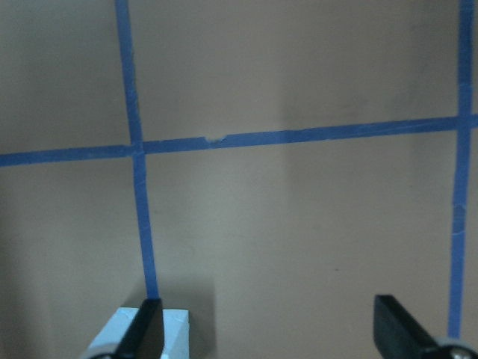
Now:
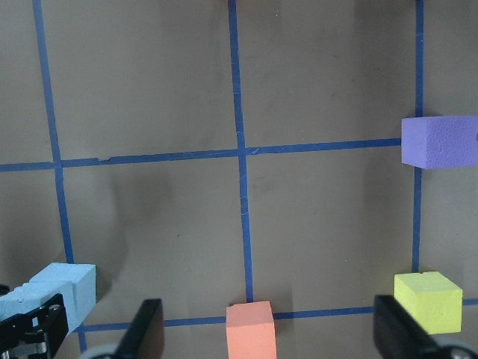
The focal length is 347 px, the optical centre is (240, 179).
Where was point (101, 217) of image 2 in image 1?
[208, 236]
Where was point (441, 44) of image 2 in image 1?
out of view
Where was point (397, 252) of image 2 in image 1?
out of view
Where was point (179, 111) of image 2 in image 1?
[353, 49]
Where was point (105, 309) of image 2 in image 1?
out of view
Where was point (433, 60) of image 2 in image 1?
out of view
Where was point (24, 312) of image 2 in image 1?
out of view
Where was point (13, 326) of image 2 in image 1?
out of view
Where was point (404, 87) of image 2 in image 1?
out of view
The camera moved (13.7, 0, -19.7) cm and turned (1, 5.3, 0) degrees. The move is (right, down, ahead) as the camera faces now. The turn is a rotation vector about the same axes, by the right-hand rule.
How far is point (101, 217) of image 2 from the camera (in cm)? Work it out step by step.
Same point in image 1: (208, 236)
Lens distortion: small
Without the rotation = (208, 236) rotated by (-1, -5.3, 0) degrees = (175, 243)
Parallax in x = 175 − 101 = 74 px
Pixels from centre = 175 − 240 = -65 px
Depth = (focal length × move right − pixels from centre × move ahead) ÷ parallax = (347 × 13.7 − (-65) × (-19.7)) ÷ 74 = (4753.9 − 1280.5) ÷ 74 = 3473.4 ÷ 74 = 46.9 cm
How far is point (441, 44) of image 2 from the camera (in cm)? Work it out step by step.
Same point in image 1: out of view, so can't triangulate
Estimated depth ≈ 44.6 cm
